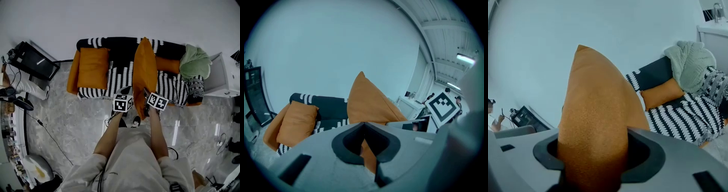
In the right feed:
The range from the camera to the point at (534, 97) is 943 millimeters.
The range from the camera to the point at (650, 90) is 661 millimeters.
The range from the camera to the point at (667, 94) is 592 millimeters.
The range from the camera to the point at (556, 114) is 1150 millimeters.
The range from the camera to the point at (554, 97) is 925 millimeters.
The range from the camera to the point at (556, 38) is 506 millimeters.
